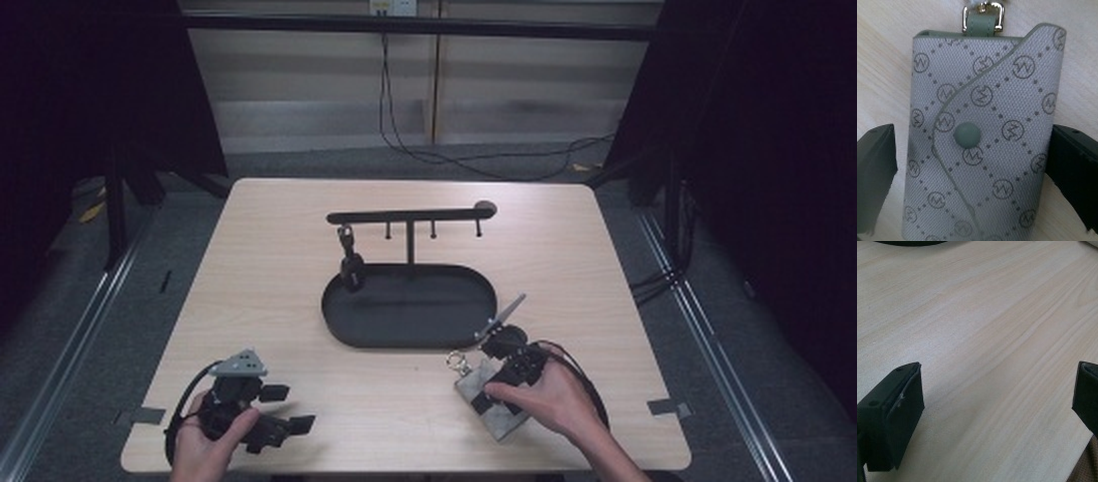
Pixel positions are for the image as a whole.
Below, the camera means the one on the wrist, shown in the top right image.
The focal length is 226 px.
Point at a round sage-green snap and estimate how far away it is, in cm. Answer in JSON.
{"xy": [967, 135], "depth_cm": 8.8}
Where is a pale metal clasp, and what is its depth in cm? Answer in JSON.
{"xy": [1000, 15], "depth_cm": 9.9}
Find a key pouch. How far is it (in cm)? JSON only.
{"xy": [980, 140], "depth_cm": 8.9}
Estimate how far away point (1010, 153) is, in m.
0.09
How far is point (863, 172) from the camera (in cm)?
6.6
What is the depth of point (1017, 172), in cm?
9.0
